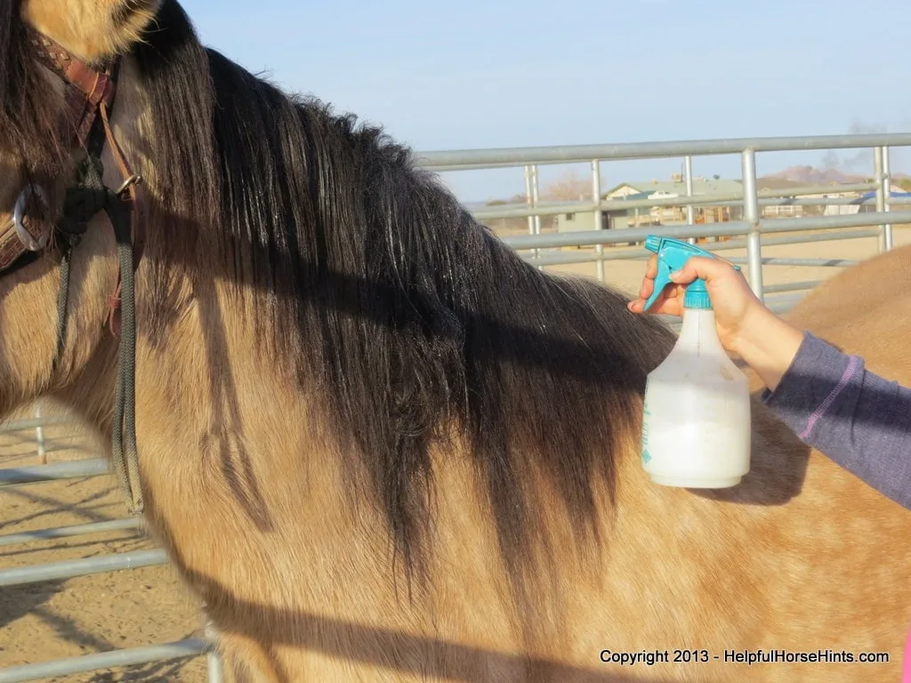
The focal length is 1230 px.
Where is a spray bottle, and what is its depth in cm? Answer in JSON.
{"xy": [693, 391], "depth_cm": 127.1}
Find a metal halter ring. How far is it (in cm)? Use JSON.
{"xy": [21, 216], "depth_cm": 114.1}
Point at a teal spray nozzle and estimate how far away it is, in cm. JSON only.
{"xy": [675, 263], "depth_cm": 131.8}
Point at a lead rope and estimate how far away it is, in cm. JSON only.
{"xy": [124, 387], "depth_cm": 121.4}
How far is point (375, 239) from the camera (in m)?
1.312
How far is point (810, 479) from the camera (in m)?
1.440
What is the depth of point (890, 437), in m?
1.242
